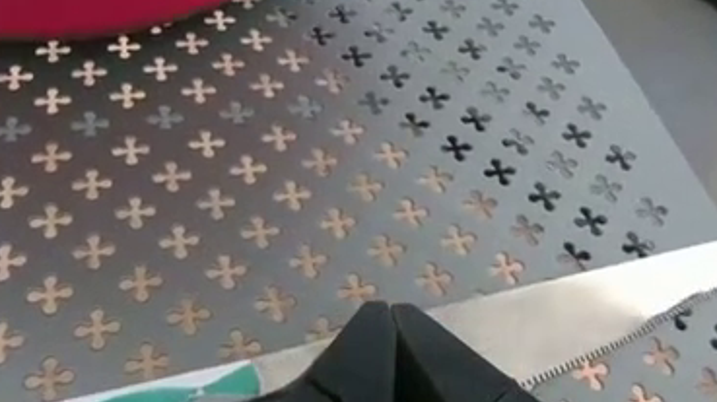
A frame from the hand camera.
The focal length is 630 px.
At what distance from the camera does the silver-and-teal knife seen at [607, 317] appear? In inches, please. 5.2
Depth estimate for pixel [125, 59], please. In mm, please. 151
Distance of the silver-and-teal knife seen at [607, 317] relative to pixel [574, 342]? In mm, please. 10
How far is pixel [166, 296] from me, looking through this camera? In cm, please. 11.5
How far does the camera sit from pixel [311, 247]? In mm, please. 126
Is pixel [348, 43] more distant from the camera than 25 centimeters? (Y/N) N
